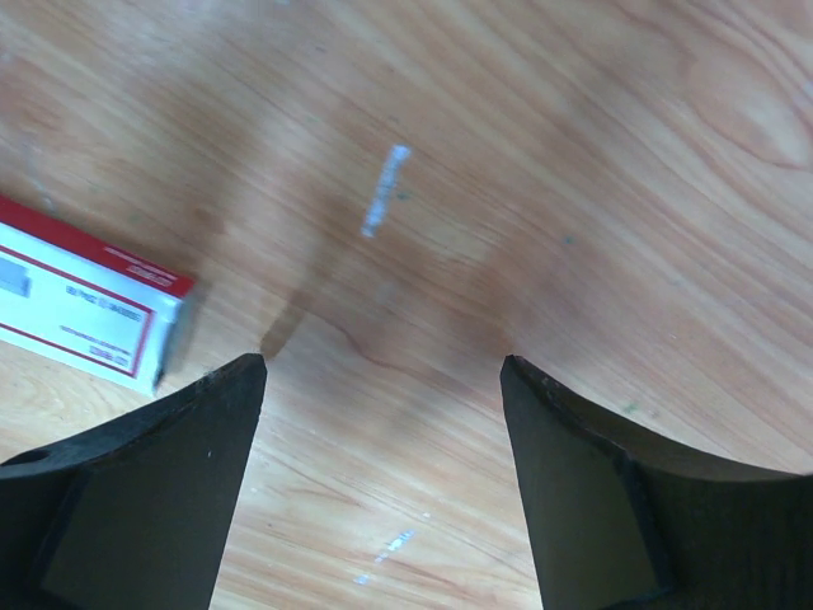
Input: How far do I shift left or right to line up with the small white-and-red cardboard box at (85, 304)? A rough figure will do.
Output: Left 8 cm
